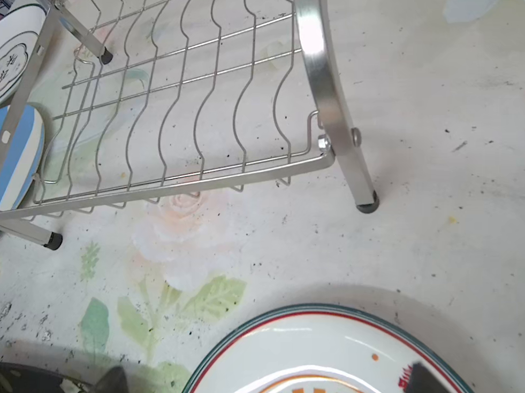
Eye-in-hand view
For the fingertips to be even with the rack at pixel (196, 98), the arm must advance 299 mm.
Horizontally, the rack at pixel (196, 98) is offset from the gripper to the left.
